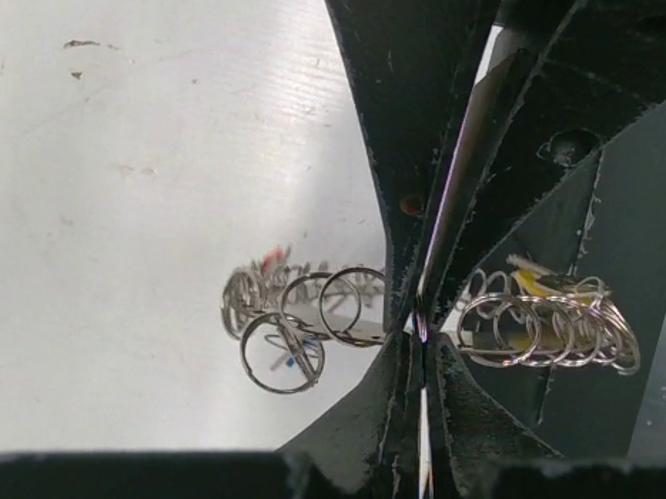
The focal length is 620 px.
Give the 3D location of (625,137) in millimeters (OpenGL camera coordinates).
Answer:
(174, 67, -349)

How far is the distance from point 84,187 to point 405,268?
27.4cm

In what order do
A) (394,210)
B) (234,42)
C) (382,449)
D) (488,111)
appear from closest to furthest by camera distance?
(382,449) < (488,111) < (394,210) < (234,42)

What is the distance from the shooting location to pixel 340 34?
0.286 ft

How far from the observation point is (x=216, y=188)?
35.8 cm

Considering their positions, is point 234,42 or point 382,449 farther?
point 234,42

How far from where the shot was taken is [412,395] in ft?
0.33

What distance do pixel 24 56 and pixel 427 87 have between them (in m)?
0.32

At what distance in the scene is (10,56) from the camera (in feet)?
1.15

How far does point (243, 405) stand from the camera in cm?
37.4

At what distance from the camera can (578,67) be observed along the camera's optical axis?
7.7cm

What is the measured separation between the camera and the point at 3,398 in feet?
1.23

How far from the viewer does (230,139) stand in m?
0.35

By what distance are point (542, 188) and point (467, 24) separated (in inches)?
1.50

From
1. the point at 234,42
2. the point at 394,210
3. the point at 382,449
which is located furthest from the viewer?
the point at 234,42

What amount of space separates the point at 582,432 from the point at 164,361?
258mm

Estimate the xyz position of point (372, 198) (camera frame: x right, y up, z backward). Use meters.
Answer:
(0.024, 0.029, -0.356)

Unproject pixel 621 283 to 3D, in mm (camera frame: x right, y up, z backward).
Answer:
(178, -20, -360)

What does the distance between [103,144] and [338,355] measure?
173mm

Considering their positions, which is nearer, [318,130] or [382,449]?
[382,449]

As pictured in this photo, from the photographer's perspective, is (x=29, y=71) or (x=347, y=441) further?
(x=29, y=71)

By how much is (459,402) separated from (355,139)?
0.895ft

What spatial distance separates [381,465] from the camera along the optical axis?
7.1 centimetres
